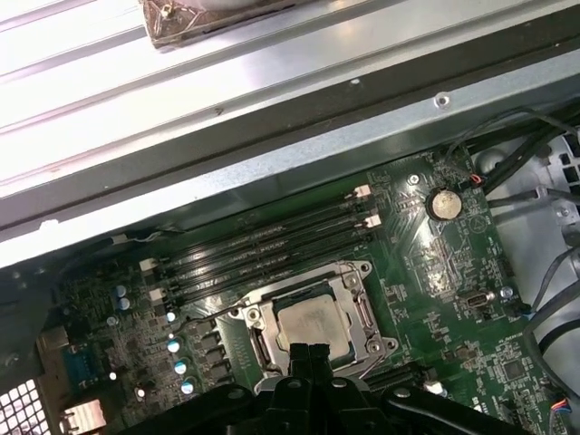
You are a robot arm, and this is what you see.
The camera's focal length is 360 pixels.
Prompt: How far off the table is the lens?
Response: Approx. 0.264 m.

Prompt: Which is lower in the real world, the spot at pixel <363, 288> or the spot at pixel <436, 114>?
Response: The spot at pixel <363, 288>.

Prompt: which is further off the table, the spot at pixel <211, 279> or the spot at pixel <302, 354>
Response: The spot at pixel <302, 354>.

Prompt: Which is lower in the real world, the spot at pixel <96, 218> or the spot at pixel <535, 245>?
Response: The spot at pixel <535, 245>.

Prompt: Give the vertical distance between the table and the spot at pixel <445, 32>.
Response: Approx. 0.000 m.

